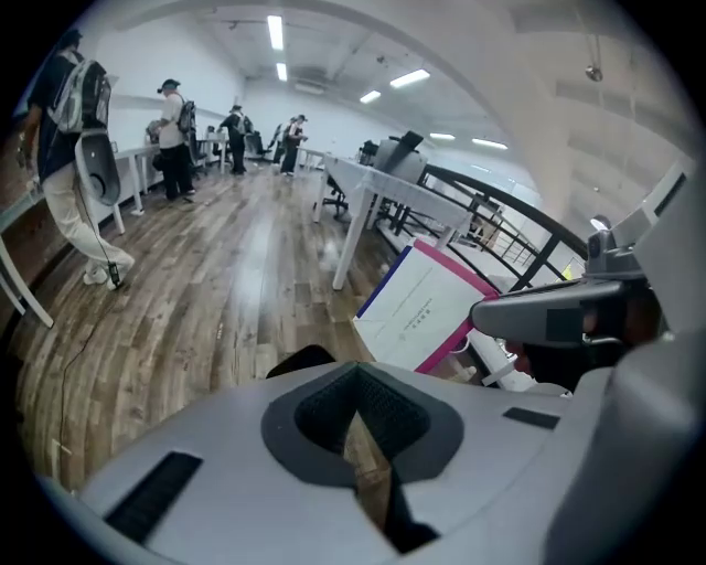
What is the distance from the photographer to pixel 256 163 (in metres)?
3.812

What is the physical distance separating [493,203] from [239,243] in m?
4.779

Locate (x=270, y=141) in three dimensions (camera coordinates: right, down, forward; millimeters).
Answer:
(-2549, -4158, 3879)

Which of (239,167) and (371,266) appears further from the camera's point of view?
(239,167)

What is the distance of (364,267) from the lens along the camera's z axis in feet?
4.638

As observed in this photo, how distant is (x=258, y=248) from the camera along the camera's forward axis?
1178mm

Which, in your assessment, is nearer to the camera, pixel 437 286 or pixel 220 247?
pixel 437 286

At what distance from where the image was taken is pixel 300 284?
1.045 meters

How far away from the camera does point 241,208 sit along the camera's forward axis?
1594mm

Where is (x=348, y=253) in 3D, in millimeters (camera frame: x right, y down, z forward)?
(-40, -145, 922)

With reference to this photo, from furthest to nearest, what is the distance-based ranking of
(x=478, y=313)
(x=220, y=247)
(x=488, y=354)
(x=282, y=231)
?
(x=282, y=231) > (x=220, y=247) > (x=488, y=354) > (x=478, y=313)

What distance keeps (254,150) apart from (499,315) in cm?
638.9

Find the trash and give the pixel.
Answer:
(425, 309)

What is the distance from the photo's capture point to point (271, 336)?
2.404ft

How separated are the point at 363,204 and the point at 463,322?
0.720 metres

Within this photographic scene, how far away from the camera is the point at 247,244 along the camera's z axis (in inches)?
46.18

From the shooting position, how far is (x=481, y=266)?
301.7 cm

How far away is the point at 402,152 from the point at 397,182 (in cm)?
54.0
